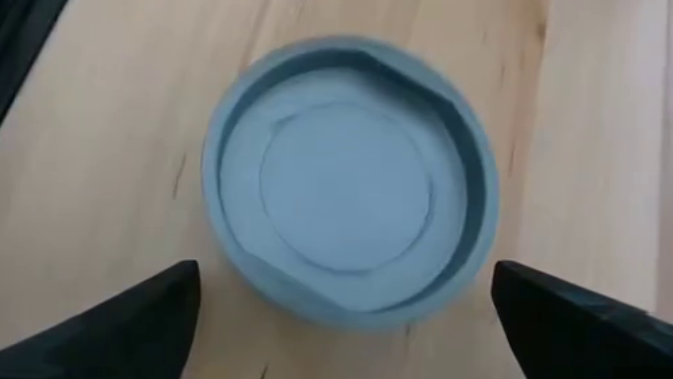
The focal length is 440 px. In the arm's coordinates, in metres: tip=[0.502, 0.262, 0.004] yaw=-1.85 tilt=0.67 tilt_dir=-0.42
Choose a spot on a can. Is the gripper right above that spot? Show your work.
Can: pixel (348, 178)
Spot straight below the gripper: (354, 276)
Offset right in the image ≈ -0.004 m
Offset up in the image ≈ 0.020 m
Image right, in the arm's axes = (cos(yaw), sin(yaw)) = (cos(-1.85), sin(-1.85)) = (-0.276, -0.961)
Image up, in the arm's axes = (-sin(yaw), cos(yaw)) = (0.961, -0.276)
Move = offset right * image right + offset up * image up = -0.004 * (-0.276, -0.961) + 0.020 * (0.961, -0.276) = (0.020, -0.002) m
Target = tip + move = (0.502, 0.262) + (0.020, -0.002) = (0.522, 0.260) m
Distance to move = sqrt(0.020^2 + (-0.002)^2) = 0.02010 m
Lined up (within 0.02 m)? 0.02010 >= 0.02, so no
